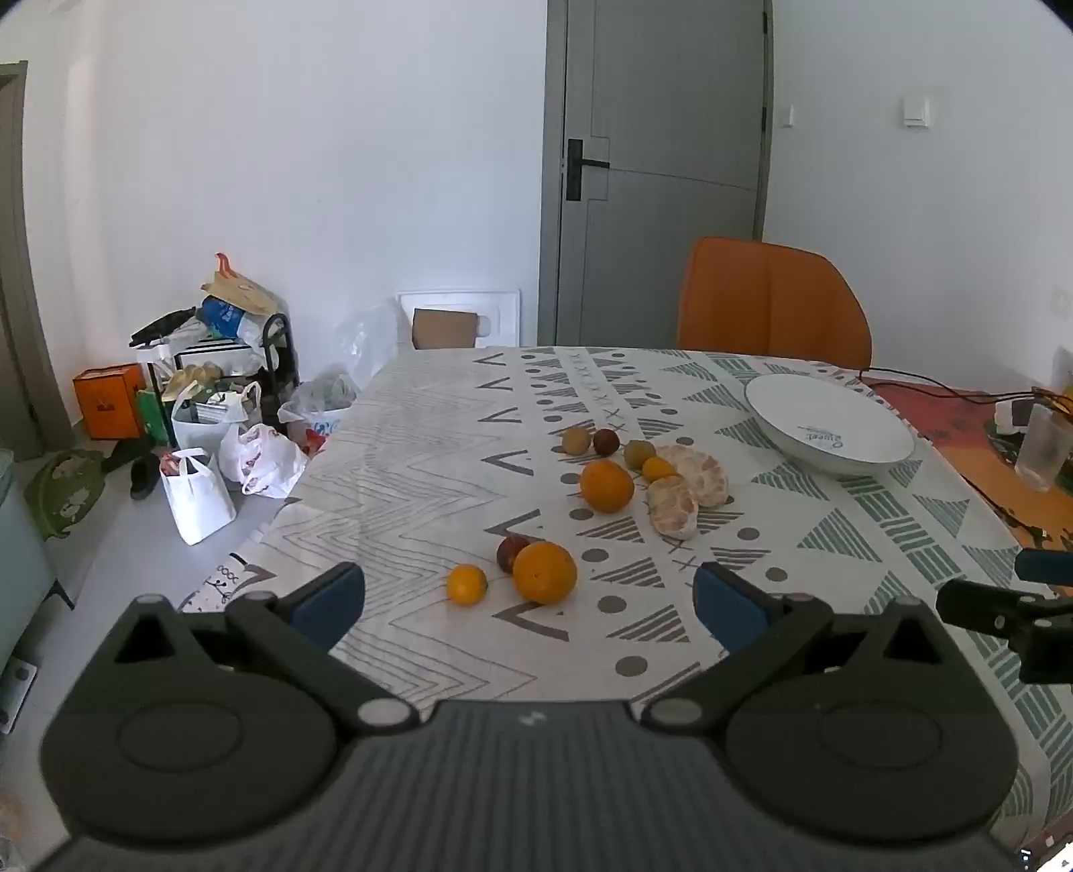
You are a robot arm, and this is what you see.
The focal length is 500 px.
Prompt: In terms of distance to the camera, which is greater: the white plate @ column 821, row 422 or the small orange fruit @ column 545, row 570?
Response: Checking the white plate @ column 821, row 422 against the small orange fruit @ column 545, row 570, the farther from the camera turns out to be the white plate.

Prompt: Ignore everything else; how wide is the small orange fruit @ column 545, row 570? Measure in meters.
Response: The small orange fruit @ column 545, row 570 is roughly 0.040 meters across.

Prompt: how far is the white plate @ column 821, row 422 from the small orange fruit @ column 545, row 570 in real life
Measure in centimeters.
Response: The estimated distance from the white plate @ column 821, row 422 to the small orange fruit @ column 545, row 570 is 42.1 centimeters.

